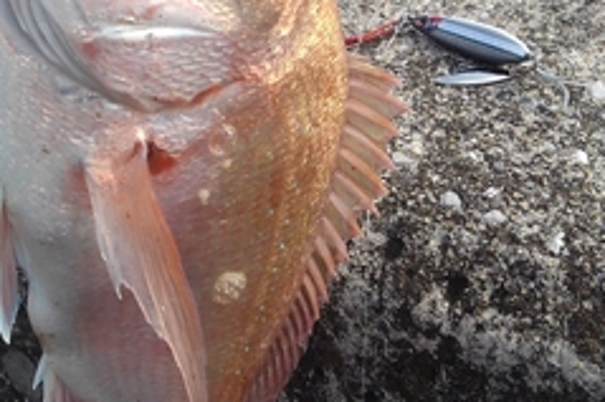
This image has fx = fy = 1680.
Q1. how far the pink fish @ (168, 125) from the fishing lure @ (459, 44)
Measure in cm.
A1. 13.7 cm

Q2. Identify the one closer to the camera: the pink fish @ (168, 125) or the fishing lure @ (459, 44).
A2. The pink fish is in front.

